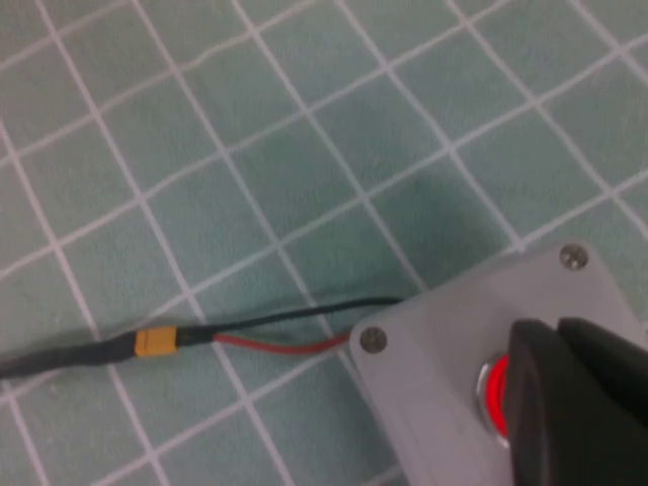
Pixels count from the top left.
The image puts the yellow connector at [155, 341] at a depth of 23.0 cm.
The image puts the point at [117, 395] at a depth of 23.3 cm.
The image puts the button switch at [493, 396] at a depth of 15.2 cm.
